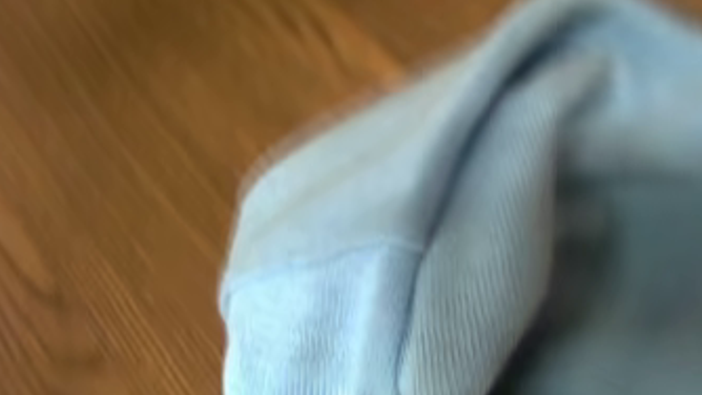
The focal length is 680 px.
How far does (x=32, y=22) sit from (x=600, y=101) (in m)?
0.291

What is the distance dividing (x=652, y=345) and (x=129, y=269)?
0.207 m

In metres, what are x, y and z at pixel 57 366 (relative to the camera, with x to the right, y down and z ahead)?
(-0.119, 0.069, 0.291)

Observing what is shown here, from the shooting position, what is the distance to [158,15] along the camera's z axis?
29.0cm

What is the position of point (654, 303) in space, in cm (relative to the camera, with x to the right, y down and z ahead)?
(6.0, 2.1, 12.9)

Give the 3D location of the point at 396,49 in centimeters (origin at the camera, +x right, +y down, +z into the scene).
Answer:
(1.5, -4.9, 22.5)

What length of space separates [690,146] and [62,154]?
0.262m

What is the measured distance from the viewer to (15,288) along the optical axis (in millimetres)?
314

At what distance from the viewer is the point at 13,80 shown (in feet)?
1.111

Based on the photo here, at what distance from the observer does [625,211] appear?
13.3 cm

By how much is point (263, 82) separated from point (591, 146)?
14.7 cm

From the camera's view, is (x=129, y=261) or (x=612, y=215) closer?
(x=612, y=215)

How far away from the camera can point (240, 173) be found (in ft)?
0.832

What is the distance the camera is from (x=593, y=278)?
12.9 cm

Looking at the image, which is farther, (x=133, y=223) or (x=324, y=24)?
(x=133, y=223)

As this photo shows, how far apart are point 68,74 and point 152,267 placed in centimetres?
10.7

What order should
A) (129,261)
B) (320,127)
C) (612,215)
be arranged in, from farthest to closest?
(129,261) → (320,127) → (612,215)

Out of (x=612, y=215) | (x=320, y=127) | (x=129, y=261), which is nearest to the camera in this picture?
(x=612, y=215)

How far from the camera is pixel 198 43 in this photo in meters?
0.275

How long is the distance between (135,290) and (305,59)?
11.2 centimetres

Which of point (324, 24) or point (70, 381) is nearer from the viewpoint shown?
point (324, 24)

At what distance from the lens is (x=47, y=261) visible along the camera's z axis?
1.002 ft

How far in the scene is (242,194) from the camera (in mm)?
252
